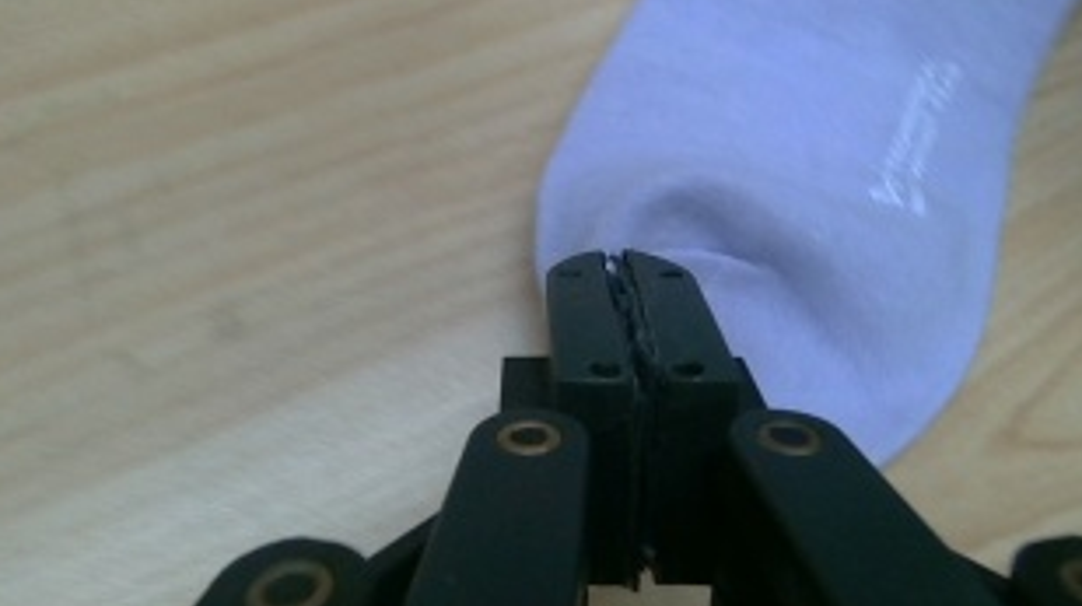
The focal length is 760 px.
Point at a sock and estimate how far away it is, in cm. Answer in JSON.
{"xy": [779, 155], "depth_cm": 13.5}
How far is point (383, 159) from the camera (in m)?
0.14
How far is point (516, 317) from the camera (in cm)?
13.2
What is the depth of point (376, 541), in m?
0.12
